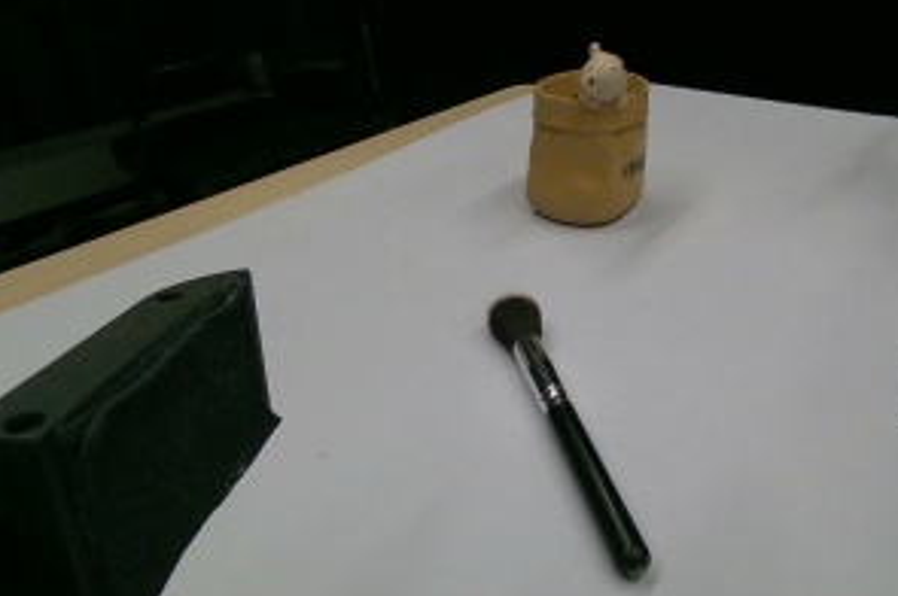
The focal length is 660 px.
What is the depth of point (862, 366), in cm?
29.2
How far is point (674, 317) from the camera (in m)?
0.329
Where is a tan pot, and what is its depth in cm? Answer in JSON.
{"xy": [589, 141], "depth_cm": 38.8}
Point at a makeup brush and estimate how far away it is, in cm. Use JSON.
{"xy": [515, 314], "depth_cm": 30.6}
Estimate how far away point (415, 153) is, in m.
0.541
